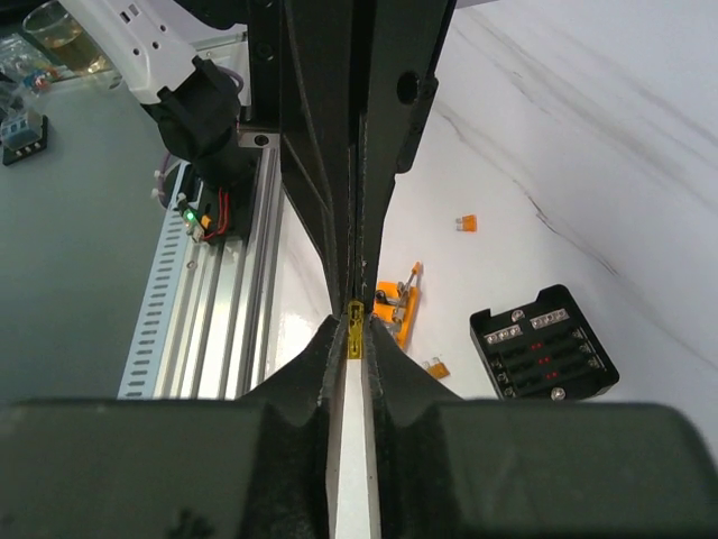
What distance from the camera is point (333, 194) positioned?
0.477ft

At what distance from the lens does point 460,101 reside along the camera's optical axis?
54.4cm

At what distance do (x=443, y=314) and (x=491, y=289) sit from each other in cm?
5.1

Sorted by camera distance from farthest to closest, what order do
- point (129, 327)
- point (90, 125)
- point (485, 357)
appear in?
point (90, 125) > point (129, 327) > point (485, 357)

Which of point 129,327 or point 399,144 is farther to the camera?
point 129,327

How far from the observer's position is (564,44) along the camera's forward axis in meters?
0.555

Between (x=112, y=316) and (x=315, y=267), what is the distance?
24.3 centimetres

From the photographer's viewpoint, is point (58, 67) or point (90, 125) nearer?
point (90, 125)

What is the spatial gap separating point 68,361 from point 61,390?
0.033 m

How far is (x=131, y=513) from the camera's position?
0.029 m

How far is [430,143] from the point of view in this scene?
0.519 metres

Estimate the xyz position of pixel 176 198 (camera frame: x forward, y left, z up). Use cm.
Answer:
(56.4, 23.9, 9.5)

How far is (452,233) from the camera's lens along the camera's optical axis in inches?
17.73

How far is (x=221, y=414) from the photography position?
3.3 cm

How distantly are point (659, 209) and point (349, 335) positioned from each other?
39.9 centimetres

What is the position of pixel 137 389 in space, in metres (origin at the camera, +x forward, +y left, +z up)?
(0.442, 0.227, -0.118)

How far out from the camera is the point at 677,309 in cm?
36.5

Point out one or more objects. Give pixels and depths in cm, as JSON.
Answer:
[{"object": "orange strip", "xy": [401, 307], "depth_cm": 40.5}]
